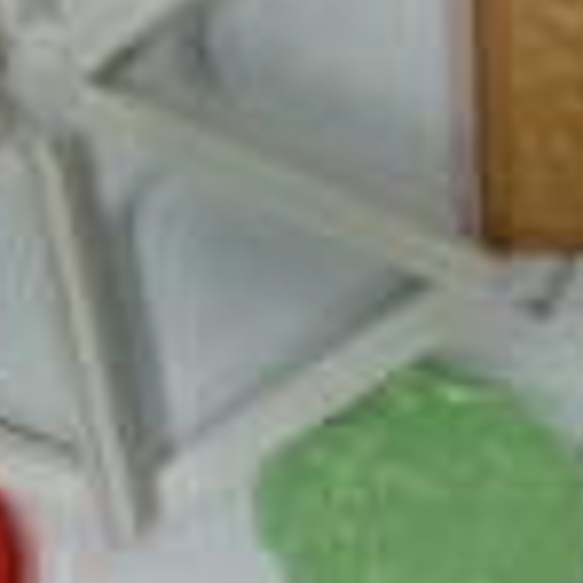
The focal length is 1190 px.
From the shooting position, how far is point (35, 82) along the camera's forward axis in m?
0.212

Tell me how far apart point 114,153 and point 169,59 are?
0.020 m

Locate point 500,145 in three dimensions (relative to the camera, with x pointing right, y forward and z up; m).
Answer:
(0.037, 0.214, 0.026)

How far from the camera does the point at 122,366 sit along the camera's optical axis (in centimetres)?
23.7

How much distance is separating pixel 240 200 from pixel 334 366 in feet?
0.138

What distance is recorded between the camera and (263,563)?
25.9 cm

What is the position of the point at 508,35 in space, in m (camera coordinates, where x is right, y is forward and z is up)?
(0.037, 0.206, 0.044)

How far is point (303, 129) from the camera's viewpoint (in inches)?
8.96

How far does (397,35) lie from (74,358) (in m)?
0.085

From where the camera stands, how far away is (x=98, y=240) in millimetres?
231

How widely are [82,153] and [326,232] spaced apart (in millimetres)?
47

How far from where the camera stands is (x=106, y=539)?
0.242 metres

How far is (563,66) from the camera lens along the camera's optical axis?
0.674 feet

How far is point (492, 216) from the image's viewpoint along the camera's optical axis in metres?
0.219

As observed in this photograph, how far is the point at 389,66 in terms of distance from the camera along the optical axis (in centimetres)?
22.3

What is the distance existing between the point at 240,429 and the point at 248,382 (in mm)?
10

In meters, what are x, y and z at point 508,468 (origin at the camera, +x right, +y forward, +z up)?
(0.044, 0.239, -0.036)
